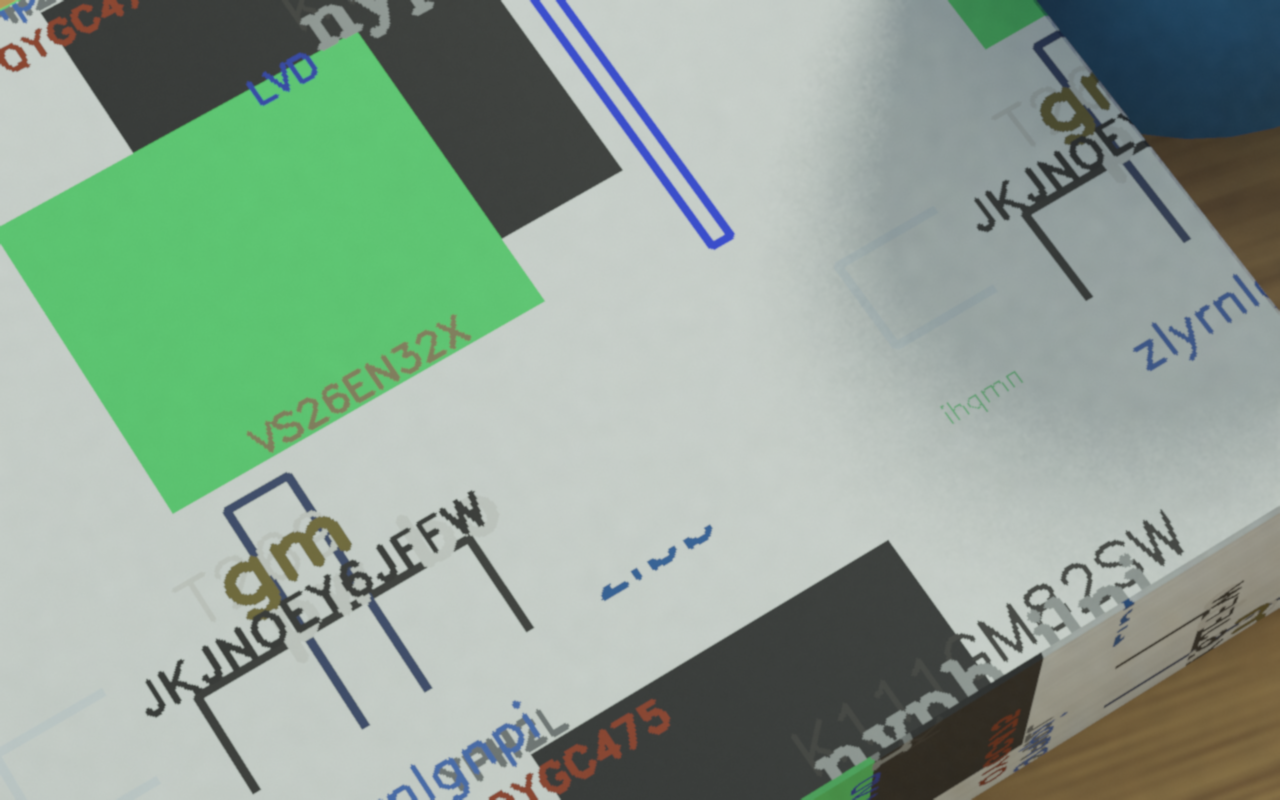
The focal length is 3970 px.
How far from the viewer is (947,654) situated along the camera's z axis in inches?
23.62

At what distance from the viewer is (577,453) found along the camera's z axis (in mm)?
614

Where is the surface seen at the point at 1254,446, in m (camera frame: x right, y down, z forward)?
(0.095, 0.007, 0.614)

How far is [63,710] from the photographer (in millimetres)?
597

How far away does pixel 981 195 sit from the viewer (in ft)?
2.075

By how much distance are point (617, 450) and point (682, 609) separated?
0.028 metres

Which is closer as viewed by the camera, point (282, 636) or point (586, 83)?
point (282, 636)

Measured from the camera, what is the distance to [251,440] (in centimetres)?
61.5

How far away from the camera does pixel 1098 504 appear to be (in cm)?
61.0

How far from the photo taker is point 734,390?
0.618 m

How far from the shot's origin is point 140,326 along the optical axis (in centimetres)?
62.4

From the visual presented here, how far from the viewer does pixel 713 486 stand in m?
0.612

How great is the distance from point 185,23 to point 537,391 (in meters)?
0.088

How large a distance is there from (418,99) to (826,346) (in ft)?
0.258

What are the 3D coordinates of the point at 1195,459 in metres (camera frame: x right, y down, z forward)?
(0.086, 0.009, 0.613)

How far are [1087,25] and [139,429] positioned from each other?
17.7 cm

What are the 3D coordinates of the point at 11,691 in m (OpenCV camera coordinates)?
(-0.095, 0.044, 0.598)

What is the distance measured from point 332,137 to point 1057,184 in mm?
116

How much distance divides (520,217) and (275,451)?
0.181 feet

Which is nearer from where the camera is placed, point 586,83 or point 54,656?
point 54,656
